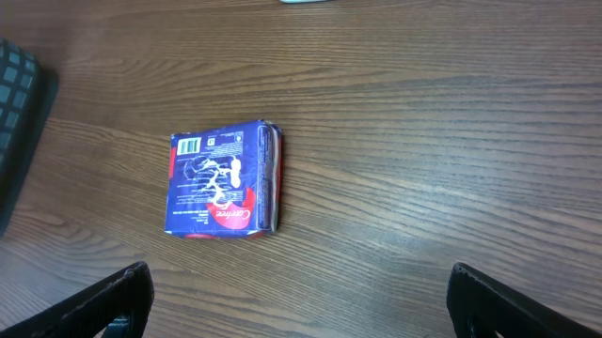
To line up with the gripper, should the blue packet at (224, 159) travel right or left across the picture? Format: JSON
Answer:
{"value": "right"}
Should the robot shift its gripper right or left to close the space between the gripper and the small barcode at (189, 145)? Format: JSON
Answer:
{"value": "left"}
